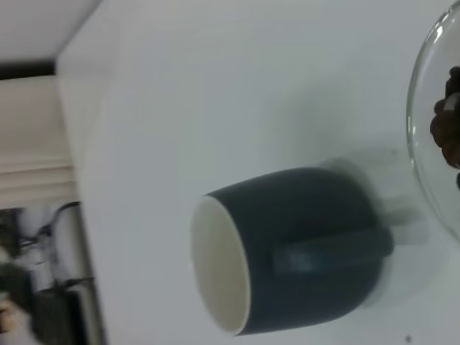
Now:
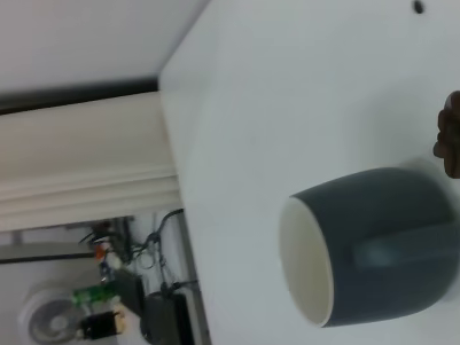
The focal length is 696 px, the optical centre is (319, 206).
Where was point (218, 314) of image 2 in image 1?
[116, 315]
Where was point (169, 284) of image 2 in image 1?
[61, 281]
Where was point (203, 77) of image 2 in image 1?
[107, 63]
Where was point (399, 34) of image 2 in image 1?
[324, 30]
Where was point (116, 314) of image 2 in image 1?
[3, 311]
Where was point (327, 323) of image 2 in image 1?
[242, 331]
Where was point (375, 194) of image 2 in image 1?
[297, 195]
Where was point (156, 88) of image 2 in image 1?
[53, 72]
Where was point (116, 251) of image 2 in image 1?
[3, 244]
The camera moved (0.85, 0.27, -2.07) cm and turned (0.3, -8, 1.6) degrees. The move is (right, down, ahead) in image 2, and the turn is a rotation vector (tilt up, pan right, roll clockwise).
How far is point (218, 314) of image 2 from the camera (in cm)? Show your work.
Same point in image 1: (116, 315)
Lens distortion: small
Without the rotation = (116, 315) rotated by (-0.3, 8, -1.6) degrees = (221, 320)
Parallax in y = 320 - 314 = 6 px, too small to triangulate
Estimated depth ≈ 94.2 cm
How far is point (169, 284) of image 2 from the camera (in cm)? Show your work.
Same point in image 1: (61, 281)
Lens distortion: small
Without the rotation = (61, 281) rotated by (-0.3, 8, -1.6) degrees = (169, 287)
Parallax in y = 287 - 284 = 3 px, too small to triangulate
Estimated depth ≈ 153.8 cm
